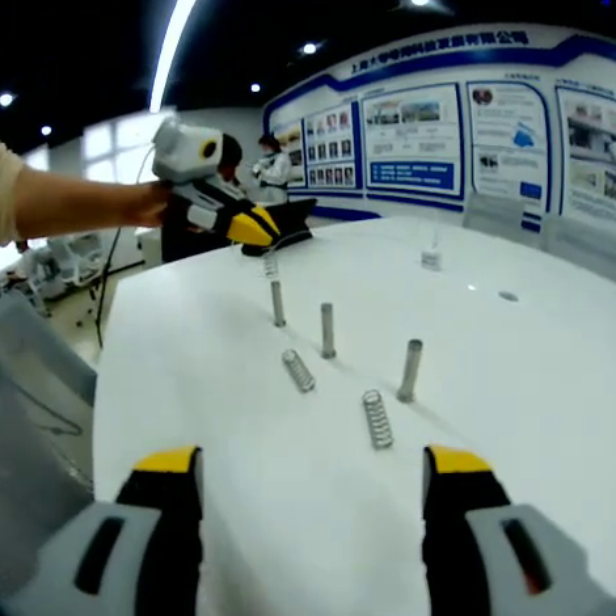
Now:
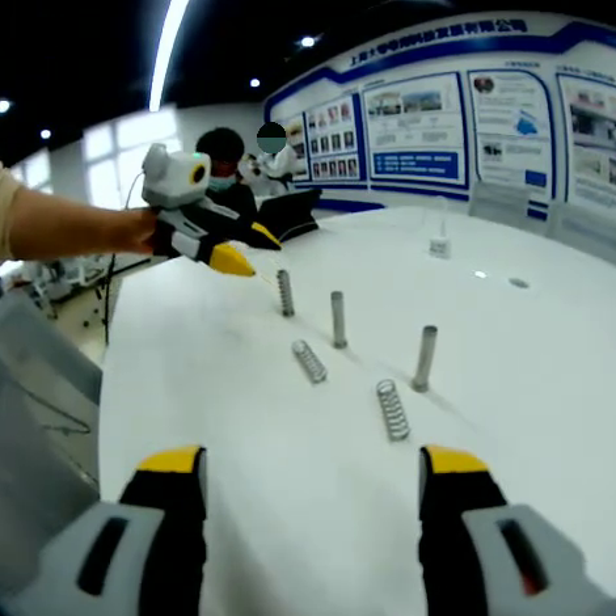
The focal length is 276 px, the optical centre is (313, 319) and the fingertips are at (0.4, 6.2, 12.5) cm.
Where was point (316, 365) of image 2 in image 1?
[305, 374]
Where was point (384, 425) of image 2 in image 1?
[369, 434]
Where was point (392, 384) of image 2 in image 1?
[378, 395]
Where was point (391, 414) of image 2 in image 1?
[376, 424]
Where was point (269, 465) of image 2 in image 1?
[260, 469]
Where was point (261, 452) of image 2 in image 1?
[252, 456]
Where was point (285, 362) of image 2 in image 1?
[275, 370]
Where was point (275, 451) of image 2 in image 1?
[266, 455]
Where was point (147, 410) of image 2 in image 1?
[142, 412]
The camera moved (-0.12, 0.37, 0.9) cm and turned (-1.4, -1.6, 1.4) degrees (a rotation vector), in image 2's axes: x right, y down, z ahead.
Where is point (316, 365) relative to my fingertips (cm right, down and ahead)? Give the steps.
Same point in image 1: (305, 374)
Lens distortion: small
Without the rotation = (305, 374) rotated by (1.4, 1.6, -1.4) degrees = (314, 367)
Disparity in x = 314 − 316 = -2 px, too small to triangulate
Depth by eye ≈ 24.2 cm
Right of the camera = (x − centre x) × depth / focal length = (316 − 313) × 24.2 / 276 = 0.3 cm
Down from the camera = (y − centre y) × depth / focal length = (365 − 319) × 24.2 / 276 = 4.0 cm
Offset = (right, down, depth) − fingertips = (0.3, 4.0, 24.2) − (0.4, 6.2, 12.5) = (-0.1, -2.2, 11.7) cm
Is that point where the fingertips would close? no
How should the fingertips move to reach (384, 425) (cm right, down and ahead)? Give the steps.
Same point in image 1: (369, 434)
Lens distortion: small
Without the rotation = (369, 434) rotated by (1.4, 1.6, -1.4) degrees = (379, 425)
Disparity in x = 379 − 384 = -5 px, too small to triangulate
Depth by eye ≈ 18.8 cm
Right of the camera ≈ 5.2 cm
Down from the camera ≈ 7.7 cm
Offset = (right, down, depth) − fingertips = (5.2, 7.7, 18.8) − (0.4, 6.2, 12.5) = (4.8, 1.5, 6.3) cm
Is that point where the fingertips would close? no
